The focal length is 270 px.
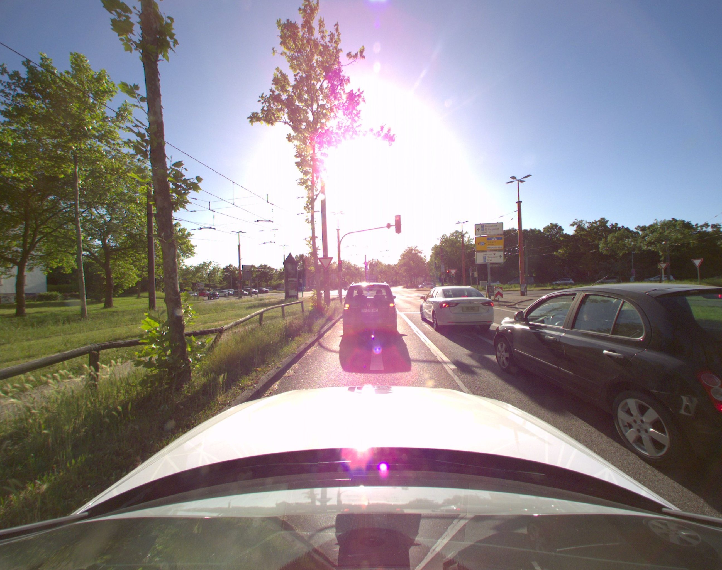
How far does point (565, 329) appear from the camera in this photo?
3.30 meters

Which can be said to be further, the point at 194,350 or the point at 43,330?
the point at 43,330

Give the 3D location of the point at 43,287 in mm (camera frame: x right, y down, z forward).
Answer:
(-47727, 556, 39950)

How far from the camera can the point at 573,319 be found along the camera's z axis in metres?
3.30

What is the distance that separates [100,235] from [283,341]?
2722cm

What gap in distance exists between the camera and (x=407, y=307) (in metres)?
18.1

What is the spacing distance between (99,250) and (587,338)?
1505 inches

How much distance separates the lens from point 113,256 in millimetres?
30691

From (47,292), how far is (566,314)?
2458 inches

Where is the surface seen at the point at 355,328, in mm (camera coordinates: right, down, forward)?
(-322, 1403, 8576)

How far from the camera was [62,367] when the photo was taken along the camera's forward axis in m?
5.12

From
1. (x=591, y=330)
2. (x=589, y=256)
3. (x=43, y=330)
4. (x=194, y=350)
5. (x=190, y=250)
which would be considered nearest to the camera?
(x=591, y=330)

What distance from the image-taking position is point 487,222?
22.4 meters

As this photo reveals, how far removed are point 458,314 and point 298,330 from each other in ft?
15.9

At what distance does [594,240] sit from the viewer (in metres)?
60.4

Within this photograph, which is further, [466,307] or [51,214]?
[51,214]

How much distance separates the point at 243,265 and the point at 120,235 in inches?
1135

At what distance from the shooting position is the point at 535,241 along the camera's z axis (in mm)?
60587

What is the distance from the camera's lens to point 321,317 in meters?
11.4

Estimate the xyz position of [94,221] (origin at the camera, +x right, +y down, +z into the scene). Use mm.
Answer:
(-23763, -5321, 23650)

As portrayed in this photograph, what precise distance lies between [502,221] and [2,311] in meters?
44.7

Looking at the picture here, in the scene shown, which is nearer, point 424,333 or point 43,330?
point 424,333

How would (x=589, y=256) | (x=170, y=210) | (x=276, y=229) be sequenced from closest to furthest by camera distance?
(x=170, y=210), (x=276, y=229), (x=589, y=256)
